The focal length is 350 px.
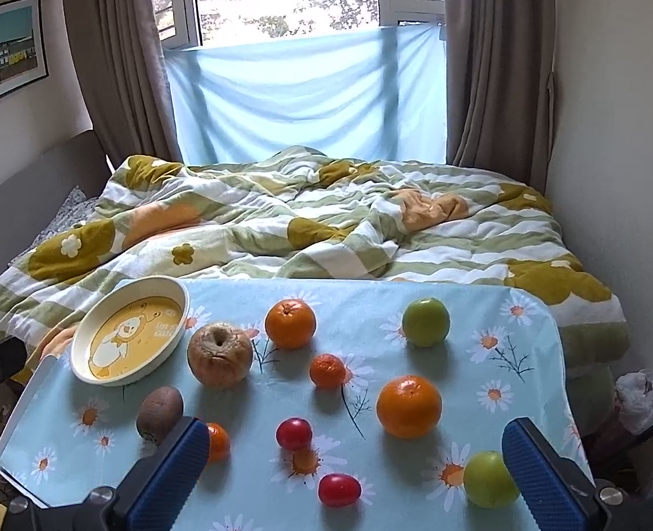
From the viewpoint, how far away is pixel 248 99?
4.964ft

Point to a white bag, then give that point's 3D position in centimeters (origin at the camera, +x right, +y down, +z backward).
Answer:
[640, 394], at (69.3, 25.1, -48.7)

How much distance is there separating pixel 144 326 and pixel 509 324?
49.2 cm

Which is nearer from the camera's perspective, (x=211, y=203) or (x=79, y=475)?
(x=79, y=475)

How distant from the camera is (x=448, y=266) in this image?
767 millimetres

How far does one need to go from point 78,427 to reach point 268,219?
2.404ft

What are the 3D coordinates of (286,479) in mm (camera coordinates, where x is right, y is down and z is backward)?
(-39, 187, -263)

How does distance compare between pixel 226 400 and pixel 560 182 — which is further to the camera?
pixel 560 182

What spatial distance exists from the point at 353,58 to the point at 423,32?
1.086 feet

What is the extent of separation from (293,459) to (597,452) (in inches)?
29.29

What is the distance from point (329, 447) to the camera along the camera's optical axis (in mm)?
286

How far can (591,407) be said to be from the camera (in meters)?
0.500

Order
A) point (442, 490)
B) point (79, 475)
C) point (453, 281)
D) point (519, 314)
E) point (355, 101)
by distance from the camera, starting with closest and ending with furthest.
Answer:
point (442, 490)
point (79, 475)
point (519, 314)
point (453, 281)
point (355, 101)

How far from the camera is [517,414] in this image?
0.283 metres

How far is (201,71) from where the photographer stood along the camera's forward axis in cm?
144.0

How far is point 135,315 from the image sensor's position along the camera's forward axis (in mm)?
464

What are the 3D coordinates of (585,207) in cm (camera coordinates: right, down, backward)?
(83.6, -23.2, -89.8)

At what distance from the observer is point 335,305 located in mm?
444
